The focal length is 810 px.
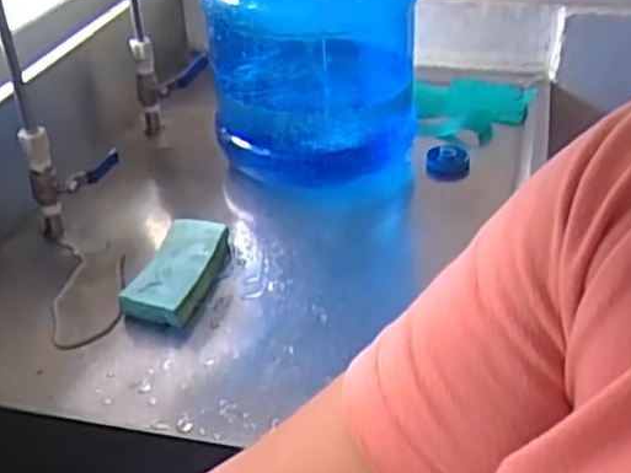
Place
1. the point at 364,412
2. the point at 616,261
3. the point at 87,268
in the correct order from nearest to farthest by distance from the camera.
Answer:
the point at 616,261
the point at 364,412
the point at 87,268

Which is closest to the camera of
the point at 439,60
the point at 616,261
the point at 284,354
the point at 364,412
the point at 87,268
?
the point at 616,261

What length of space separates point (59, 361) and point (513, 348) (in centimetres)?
61.0

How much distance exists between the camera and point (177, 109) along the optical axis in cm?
118.1

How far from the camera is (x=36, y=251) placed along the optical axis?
946 millimetres

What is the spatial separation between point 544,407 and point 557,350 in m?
0.018

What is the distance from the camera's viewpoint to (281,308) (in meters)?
0.823

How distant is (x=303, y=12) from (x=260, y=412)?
458 millimetres

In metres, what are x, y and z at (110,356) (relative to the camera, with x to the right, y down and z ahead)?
(-0.194, 0.114, 0.778)

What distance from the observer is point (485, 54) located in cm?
125.8

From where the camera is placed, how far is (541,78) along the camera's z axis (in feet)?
4.077

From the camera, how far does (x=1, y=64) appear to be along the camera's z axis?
91.5 centimetres

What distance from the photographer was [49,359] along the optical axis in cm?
77.9

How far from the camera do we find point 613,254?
0.745 ft

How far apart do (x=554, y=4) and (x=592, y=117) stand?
182 millimetres

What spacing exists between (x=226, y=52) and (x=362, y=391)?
71.1 centimetres

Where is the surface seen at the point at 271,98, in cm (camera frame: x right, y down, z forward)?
(-5.3, -16.4, 96.6)

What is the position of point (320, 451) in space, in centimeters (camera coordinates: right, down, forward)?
(0.2, 7.8, 29.7)

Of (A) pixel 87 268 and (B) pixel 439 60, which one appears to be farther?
(B) pixel 439 60

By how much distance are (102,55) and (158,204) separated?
0.211m

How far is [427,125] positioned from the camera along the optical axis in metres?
1.129

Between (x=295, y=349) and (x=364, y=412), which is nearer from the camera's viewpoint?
(x=364, y=412)

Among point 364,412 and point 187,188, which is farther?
point 187,188
